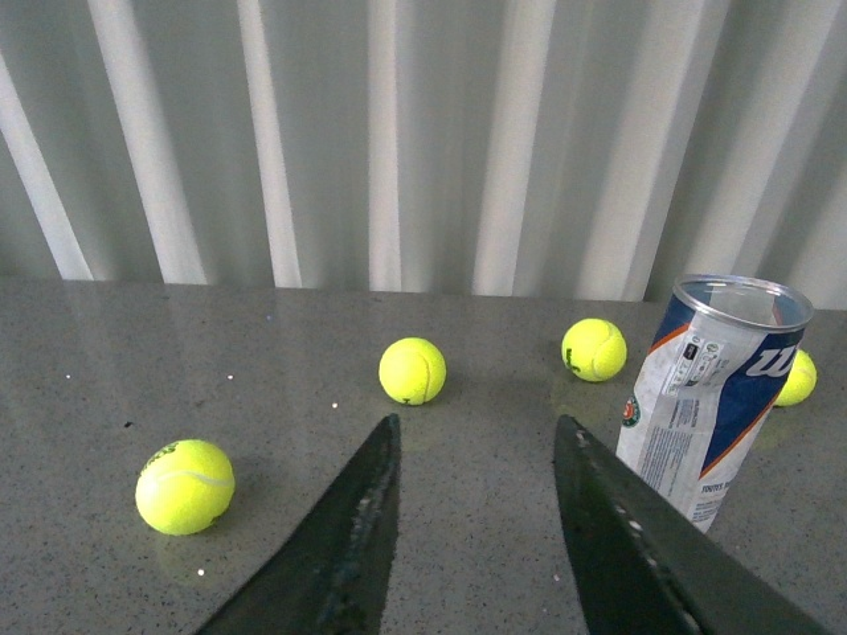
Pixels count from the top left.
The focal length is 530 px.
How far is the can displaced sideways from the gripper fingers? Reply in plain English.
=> 0.165 metres to the right to line up with the can.
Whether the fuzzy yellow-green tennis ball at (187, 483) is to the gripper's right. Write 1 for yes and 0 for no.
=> 0
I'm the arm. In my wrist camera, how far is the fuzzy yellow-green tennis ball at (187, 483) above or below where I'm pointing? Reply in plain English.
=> Offset is 0.209 metres down.
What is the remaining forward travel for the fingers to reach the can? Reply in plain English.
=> Estimated 0.179 metres.
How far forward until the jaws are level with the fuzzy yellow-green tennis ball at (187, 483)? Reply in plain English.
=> 0.184 metres along the approach axis.
